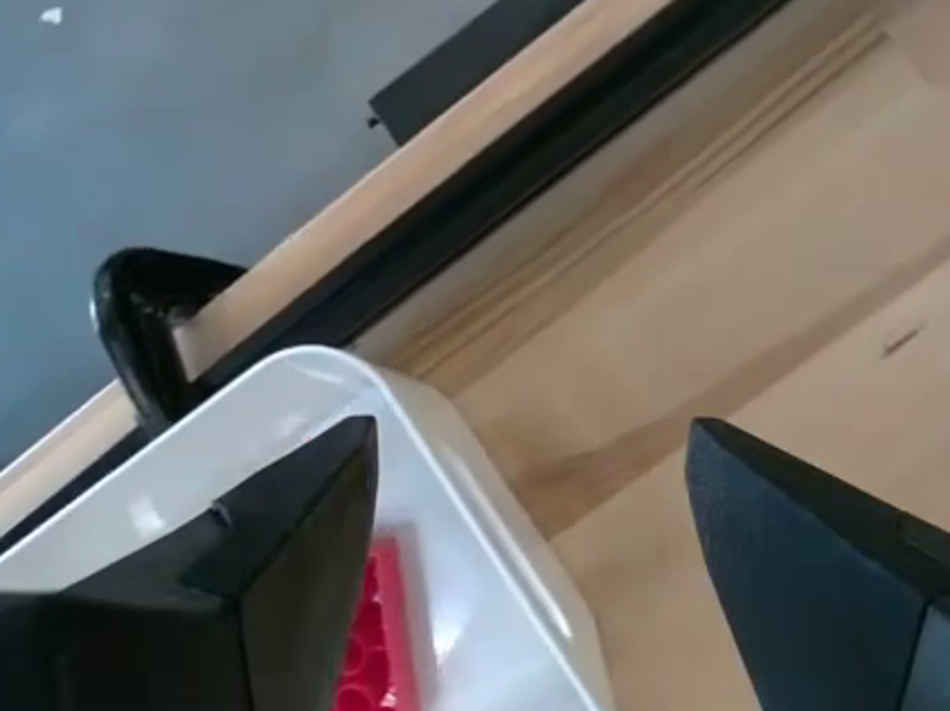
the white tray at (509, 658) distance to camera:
24.2 cm
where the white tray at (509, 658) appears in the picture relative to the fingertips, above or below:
Below
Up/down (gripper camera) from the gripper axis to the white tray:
Down
